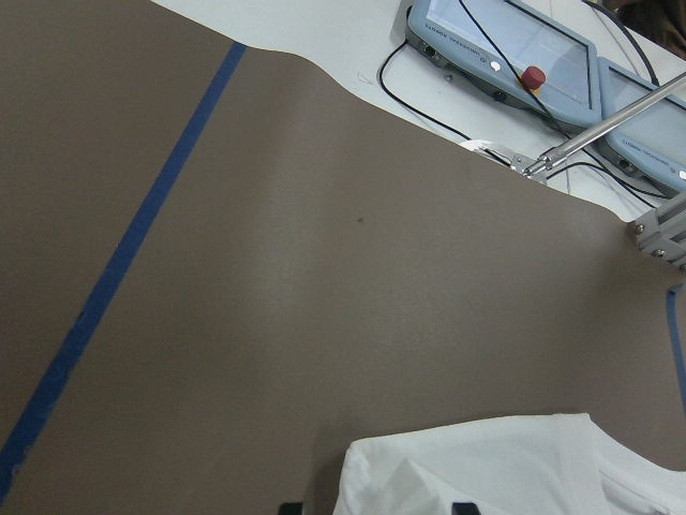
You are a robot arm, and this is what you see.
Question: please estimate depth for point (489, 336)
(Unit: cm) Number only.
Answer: 32

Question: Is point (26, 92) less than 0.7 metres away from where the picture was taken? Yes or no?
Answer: yes

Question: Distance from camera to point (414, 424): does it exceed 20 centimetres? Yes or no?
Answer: yes

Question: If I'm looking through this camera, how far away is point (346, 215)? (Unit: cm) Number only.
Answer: 33

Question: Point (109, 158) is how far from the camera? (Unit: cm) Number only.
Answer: 28

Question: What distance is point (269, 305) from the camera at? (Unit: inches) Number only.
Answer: 11

